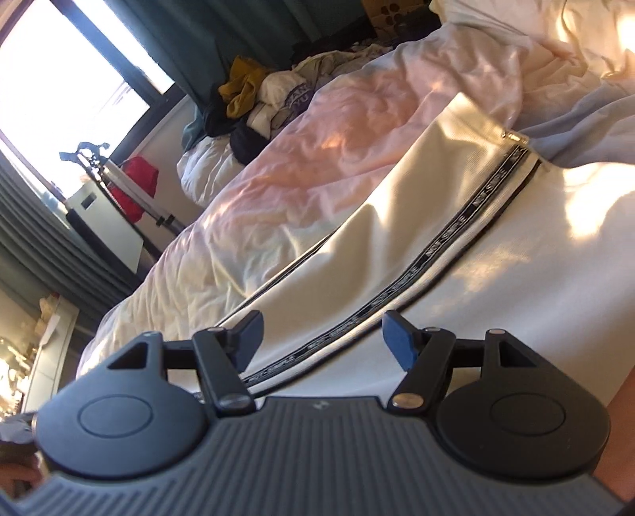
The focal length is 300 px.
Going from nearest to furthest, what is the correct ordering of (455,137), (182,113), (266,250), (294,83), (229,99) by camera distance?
(455,137)
(266,250)
(294,83)
(229,99)
(182,113)

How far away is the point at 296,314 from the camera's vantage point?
9.44 inches

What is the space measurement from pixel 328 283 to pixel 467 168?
5.83 inches

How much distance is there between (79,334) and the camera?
4.382 ft

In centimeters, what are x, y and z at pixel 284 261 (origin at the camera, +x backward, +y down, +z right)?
(-30.9, 1.5, -4.1)

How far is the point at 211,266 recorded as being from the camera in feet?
1.274

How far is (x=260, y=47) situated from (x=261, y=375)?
1.471 m

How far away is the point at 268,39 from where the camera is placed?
3.904ft

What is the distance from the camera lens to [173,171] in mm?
1352

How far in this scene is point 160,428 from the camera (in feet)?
0.143

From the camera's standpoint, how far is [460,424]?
4.7 cm

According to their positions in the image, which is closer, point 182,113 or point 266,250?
point 266,250

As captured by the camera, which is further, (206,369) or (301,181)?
(301,181)

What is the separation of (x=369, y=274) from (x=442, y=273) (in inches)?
2.21

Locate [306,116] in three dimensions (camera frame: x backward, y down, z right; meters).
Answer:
(-0.456, -0.217, -0.027)

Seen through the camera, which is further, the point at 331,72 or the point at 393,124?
the point at 331,72

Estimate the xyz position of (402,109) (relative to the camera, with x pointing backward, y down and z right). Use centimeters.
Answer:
(-35.0, -18.1, 10.4)

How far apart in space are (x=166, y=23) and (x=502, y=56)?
4.512ft

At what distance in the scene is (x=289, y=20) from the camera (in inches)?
46.29

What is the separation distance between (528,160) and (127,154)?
1.685m

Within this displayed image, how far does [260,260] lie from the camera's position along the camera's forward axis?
33.3 centimetres

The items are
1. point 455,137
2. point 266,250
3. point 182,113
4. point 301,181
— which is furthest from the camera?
point 182,113

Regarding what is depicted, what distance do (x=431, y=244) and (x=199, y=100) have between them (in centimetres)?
125.0
